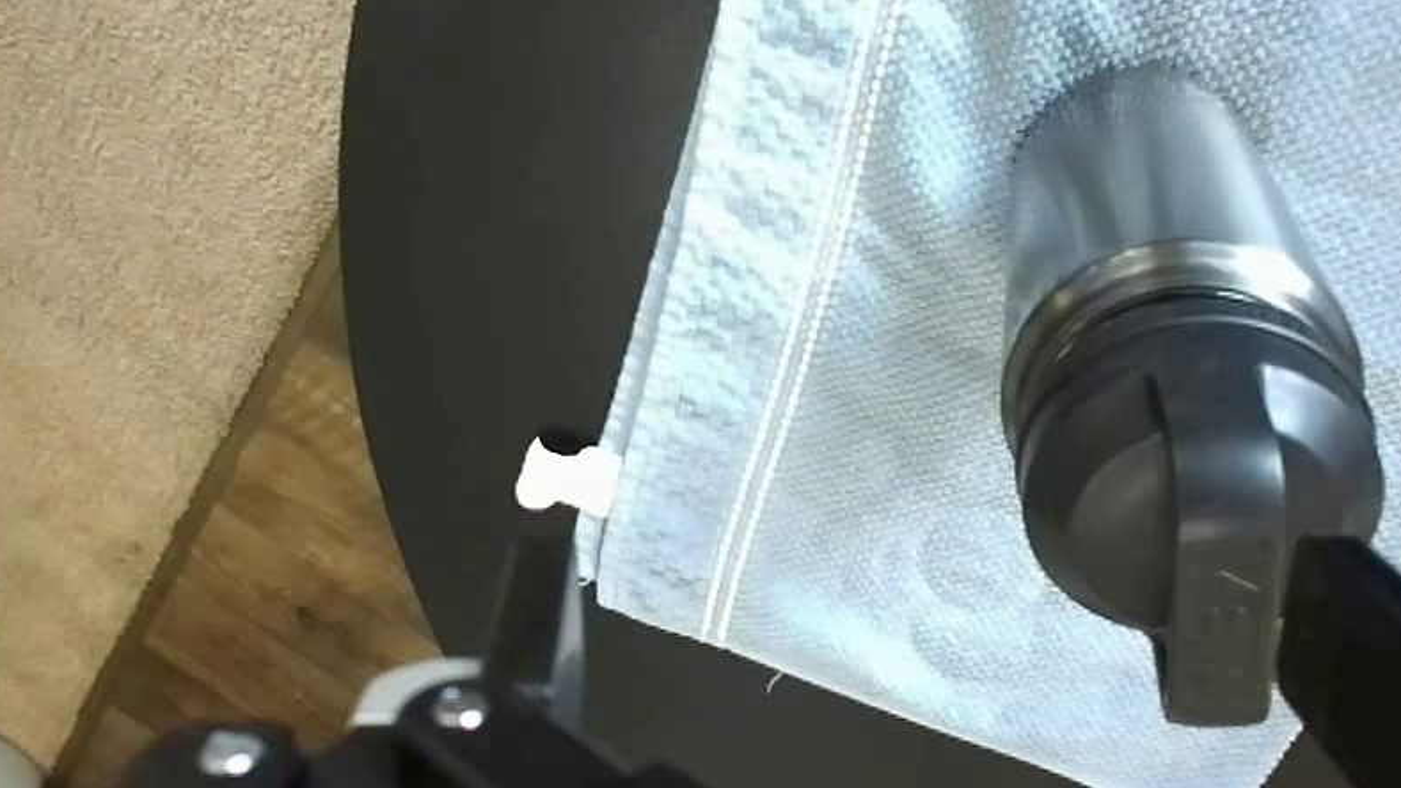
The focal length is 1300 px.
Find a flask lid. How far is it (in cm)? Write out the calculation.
Position in the image: (1210, 485)
Edge pixels: (1078, 600), (1349, 372)
Size in the image = sqrt((1349 - 1078)**2 + (600 - 372)**2) = 354 px
Actual size ~ 7.2 cm
Depth = focal length * actual size / size in the image = 1300 * 7.2 / 354 = 26.4 cm
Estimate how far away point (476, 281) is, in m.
0.586
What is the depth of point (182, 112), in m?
1.459
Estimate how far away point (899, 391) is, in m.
0.549
